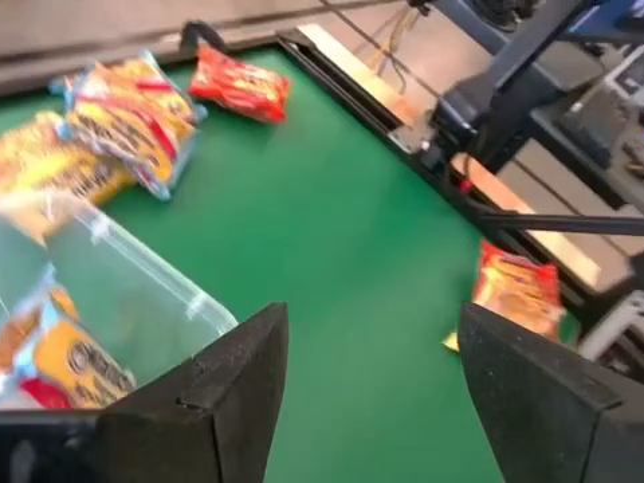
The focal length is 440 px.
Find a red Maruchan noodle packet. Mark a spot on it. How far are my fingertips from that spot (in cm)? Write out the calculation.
Where the fingertips would meet: at (375, 321), depth ≈ 11.0 cm
Red Maruchan noodle packet: at (243, 86), depth ≈ 63.7 cm
Forward = object depth - fingertip depth = 63.7 - 11.0 = 52.7 cm
Right of the fingertips ≈ -14.5 cm
Down from the fingertips ≈ -25.3 cm
Total distance = √(forward² + right² + down²) = √(52.7² + (-14.5)² + (-25.3)²) = 60.2 cm
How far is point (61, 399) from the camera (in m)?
0.276
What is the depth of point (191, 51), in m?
0.682
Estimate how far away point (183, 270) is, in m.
0.472
